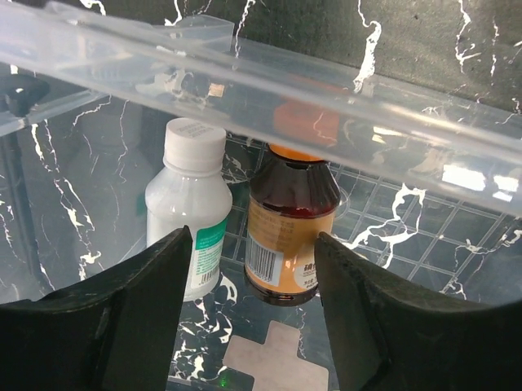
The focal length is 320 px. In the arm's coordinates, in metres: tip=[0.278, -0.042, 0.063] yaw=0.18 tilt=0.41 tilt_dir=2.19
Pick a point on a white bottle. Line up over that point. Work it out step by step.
White bottle: pixel (189, 195)
Going straight down, the gripper lands at: (253, 232)
Gap right in the image ≈ -0.033 m
Gap up in the image ≈ 0.014 m
Image right, in the arm's axes = (cos(yaw), sin(yaw)) = (cos(0.18), sin(0.18)) = (0.984, 0.179)
Image up, in the arm's axes = (-sin(yaw), cos(yaw)) = (-0.179, 0.984)
Move = gap right · image right + gap up · image up = -0.033 · (0.984, 0.179) + 0.014 · (-0.179, 0.984) = (-0.035, 0.008) m
New position = tip + move = (0.278, -0.042) + (-0.035, 0.008) = (0.243, -0.034) m
Distance to move = √((-0.035)² + 0.008²) = 0.036 m
Lined up before moving (within 0.02 m)? 0.036 ≥ 0.02, so no
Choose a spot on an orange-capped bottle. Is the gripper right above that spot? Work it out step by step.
Orange-capped bottle: pixel (294, 191)
Going straight down, the gripper lands at: (253, 232)
Gap right in the image ≈ 0.018 m
Gap up in the image ≈ 0.022 m
Image right, in the arm's axes = (cos(yaw), sin(yaw)) = (cos(0.18), sin(0.18)) = (0.984, 0.179)
Image up, in the arm's axes = (-sin(yaw), cos(yaw)) = (-0.179, 0.984)
Move = gap right · image right + gap up · image up = 0.018 · (0.984, 0.179) + 0.022 · (-0.179, 0.984) = (0.014, 0.025) m
New position = tip + move = (0.278, -0.042) + (0.014, 0.025) = (0.292, -0.017) m
Distance to move = √(0.014² + 0.025²) = 0.029 m
Lined up (within 0.02 m)? 0.029 ≥ 0.02, so no
